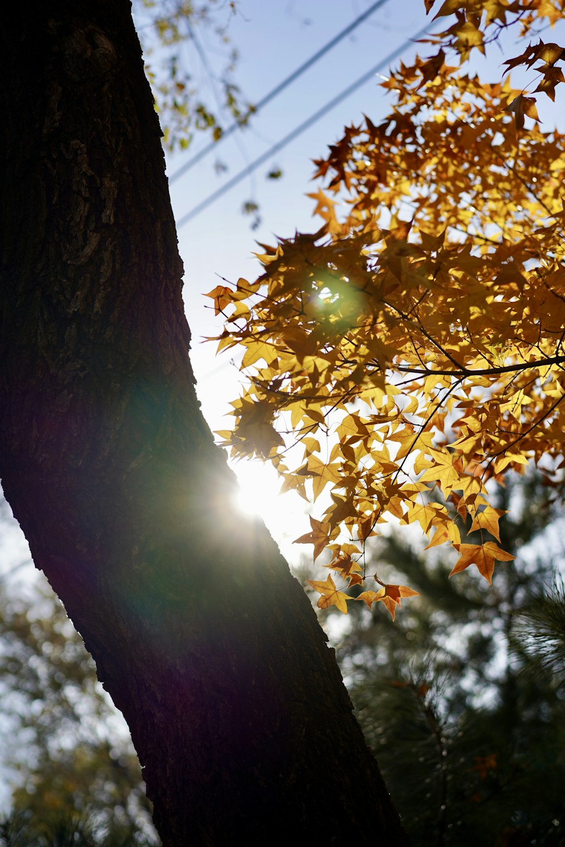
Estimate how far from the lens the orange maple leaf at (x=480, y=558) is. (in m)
It's roughly 0.83 metres from the lens.
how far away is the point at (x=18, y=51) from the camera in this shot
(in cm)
78 centimetres or so.
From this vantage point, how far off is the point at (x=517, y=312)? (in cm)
77 centimetres or so.
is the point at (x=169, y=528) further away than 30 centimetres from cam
Yes
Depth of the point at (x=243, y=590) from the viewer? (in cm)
I'd estimate 67 centimetres.
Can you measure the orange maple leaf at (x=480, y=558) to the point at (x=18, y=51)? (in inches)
Best guess: 34 inches.
